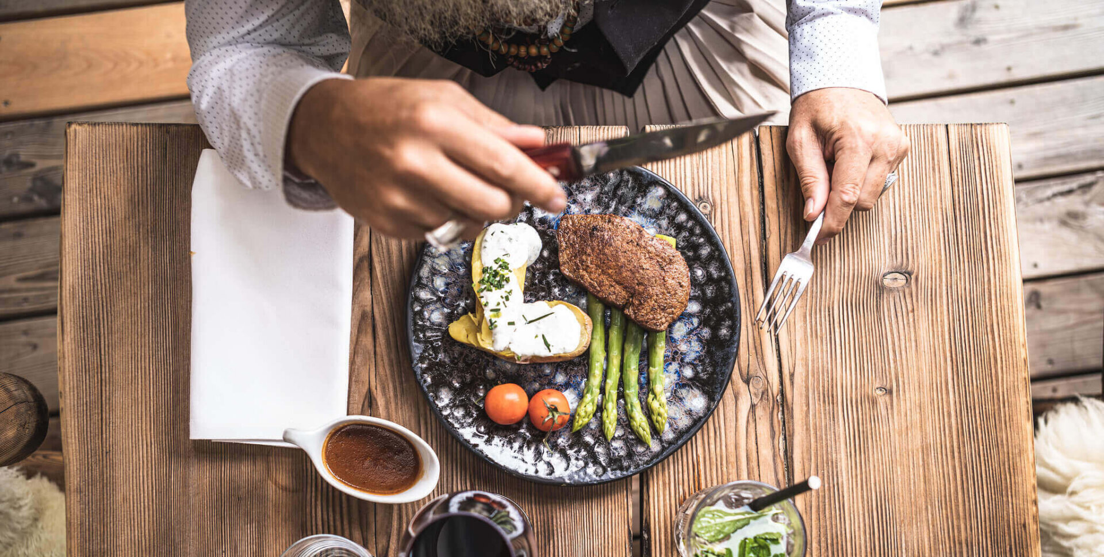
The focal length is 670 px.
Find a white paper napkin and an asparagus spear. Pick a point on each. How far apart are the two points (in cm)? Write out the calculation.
White paper napkin: at (265, 310), depth ≈ 52.6 cm
Asparagus spear: at (657, 373), depth ≈ 53.0 cm
Gap in the image plane ≈ 31.5 cm
Depth gap = 53.0 - 52.6 = 0.4 cm
Distance = √(gap in the image plane² + depth gap²) = √(31.5² + 0.4²) = 31.5 cm
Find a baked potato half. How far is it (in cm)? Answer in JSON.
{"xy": [482, 327], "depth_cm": 51.9}
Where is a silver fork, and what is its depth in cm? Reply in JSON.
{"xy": [794, 276], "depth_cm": 54.2}
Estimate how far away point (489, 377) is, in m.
0.54
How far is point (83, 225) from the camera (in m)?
0.54
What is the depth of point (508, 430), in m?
0.53
